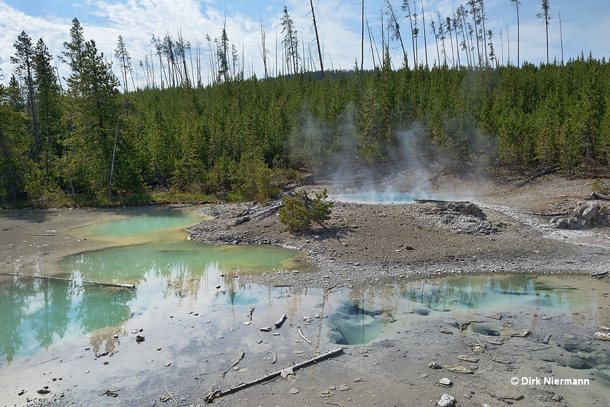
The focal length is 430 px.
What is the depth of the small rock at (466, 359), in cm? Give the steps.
Opposite edges: (457, 356), (478, 360)
Actual span ≈ 36.4 cm
Span in pixels = √((478 - 457)² + (360 - 356)²) = 21 px
Distance = focal length × actual span / span in pixels = 430 × 36.4 / 21 = 745.3 cm
